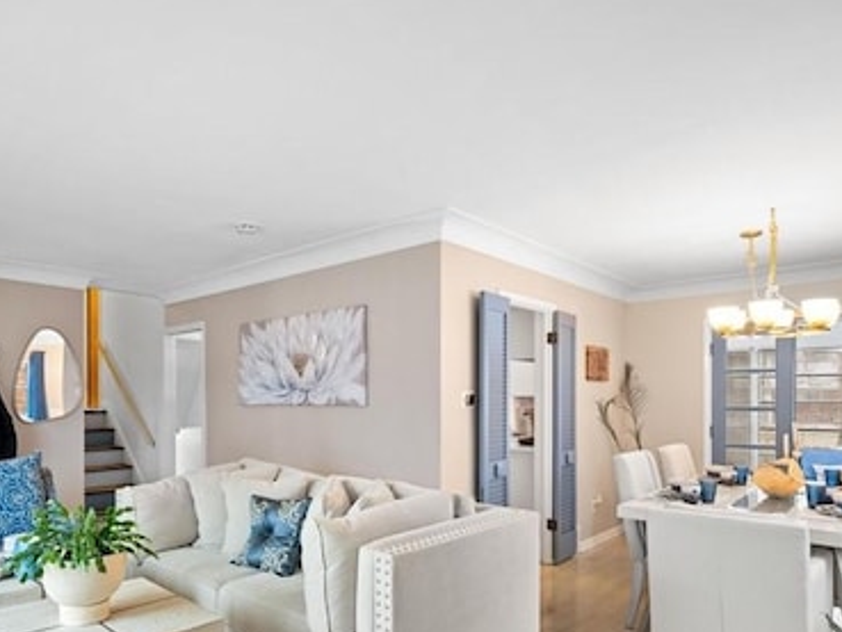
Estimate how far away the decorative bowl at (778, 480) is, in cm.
320.9
